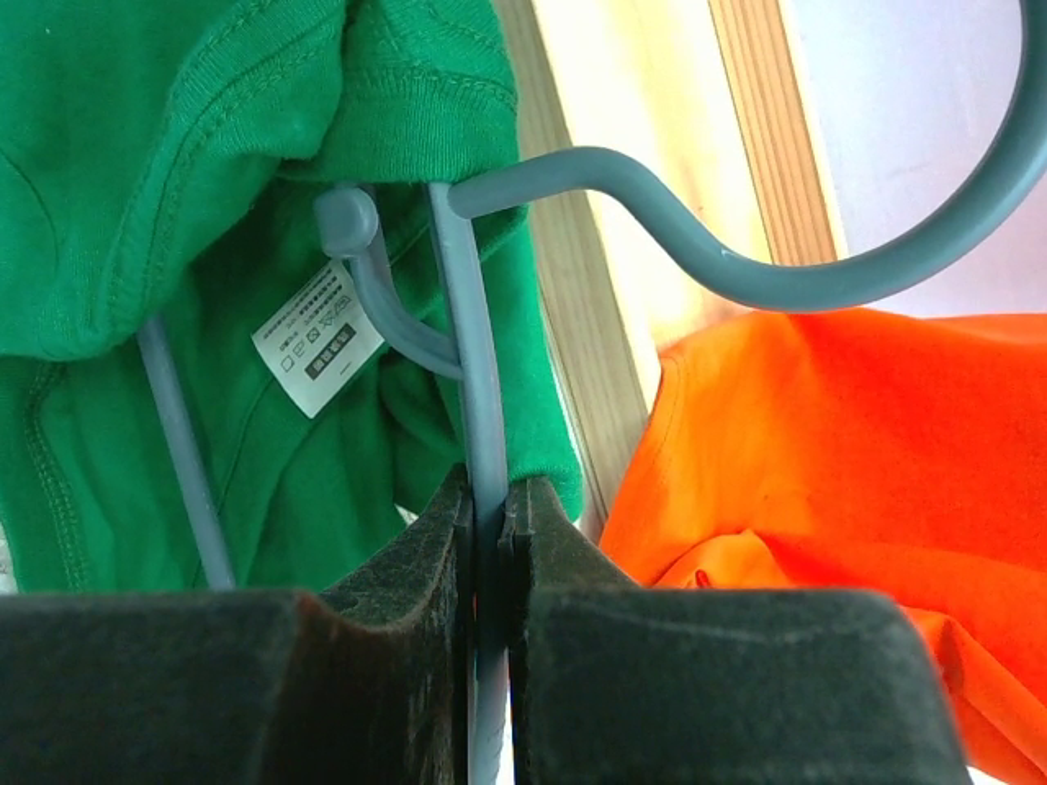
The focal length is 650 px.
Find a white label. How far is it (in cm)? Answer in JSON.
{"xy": [321, 336], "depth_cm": 17.1}
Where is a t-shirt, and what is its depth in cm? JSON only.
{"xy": [859, 448], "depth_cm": 37.4}
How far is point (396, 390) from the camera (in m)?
0.180
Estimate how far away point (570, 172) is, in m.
0.099
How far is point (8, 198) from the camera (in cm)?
14.0
